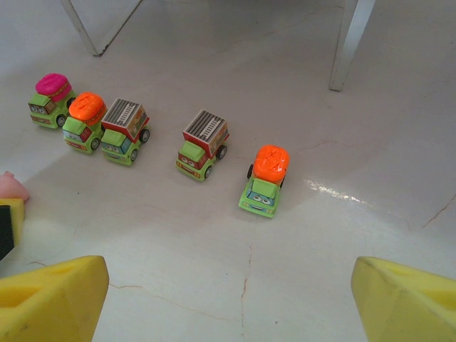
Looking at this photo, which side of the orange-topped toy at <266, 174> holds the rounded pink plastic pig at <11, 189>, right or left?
left
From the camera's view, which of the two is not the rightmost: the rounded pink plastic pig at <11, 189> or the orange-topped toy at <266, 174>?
the rounded pink plastic pig
